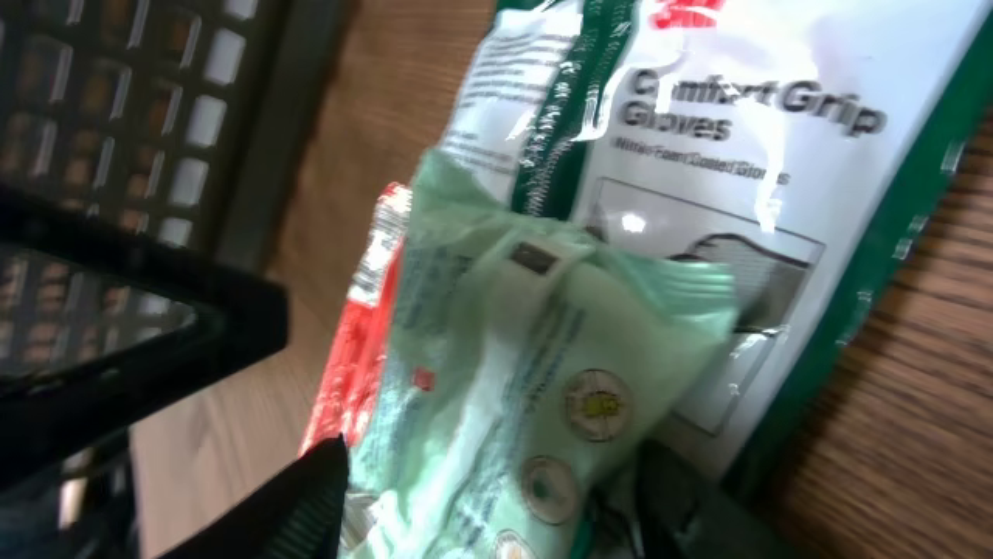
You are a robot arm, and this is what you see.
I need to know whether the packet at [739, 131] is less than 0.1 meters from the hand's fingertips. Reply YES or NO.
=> YES
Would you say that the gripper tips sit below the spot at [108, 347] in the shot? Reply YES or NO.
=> YES
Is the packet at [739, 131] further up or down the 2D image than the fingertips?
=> up
